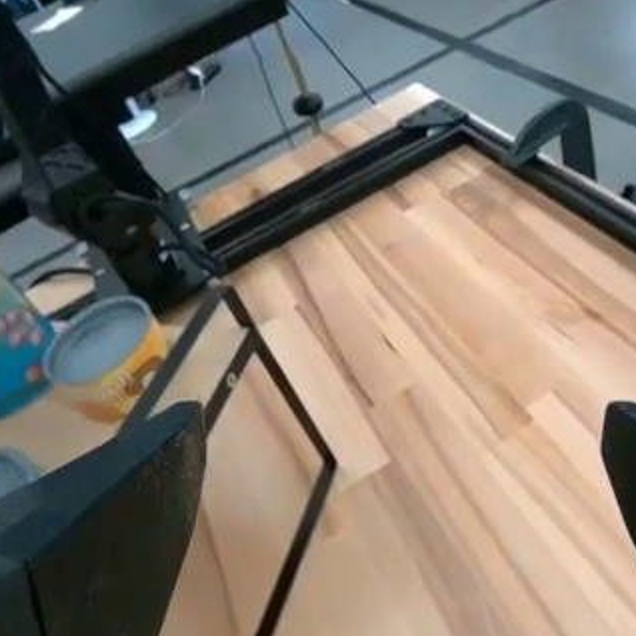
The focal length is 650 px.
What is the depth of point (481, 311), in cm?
52.7
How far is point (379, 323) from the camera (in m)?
0.555
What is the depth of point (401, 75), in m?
2.916
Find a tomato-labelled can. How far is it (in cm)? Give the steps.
Pixel: (107, 351)
Edges: (72, 407), (139, 300)
Span in the image = sqrt((139 - 72)^2 + (407 - 300)^2) = 126 px
Real span ≈ 6.7 cm
Distance = focal length * real span / span in the image = 650 * 6.7 / 126 = 34.6 cm
